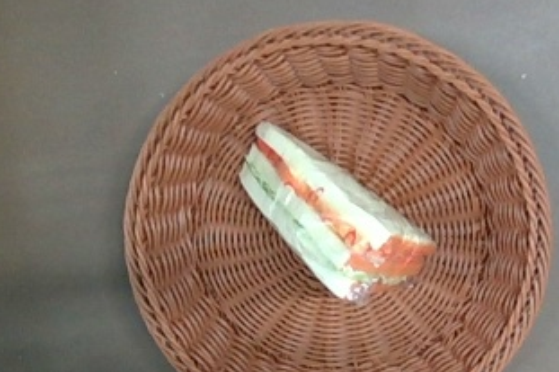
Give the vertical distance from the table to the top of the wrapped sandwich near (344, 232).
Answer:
12.8 cm
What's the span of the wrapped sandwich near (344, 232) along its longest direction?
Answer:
14.1 cm
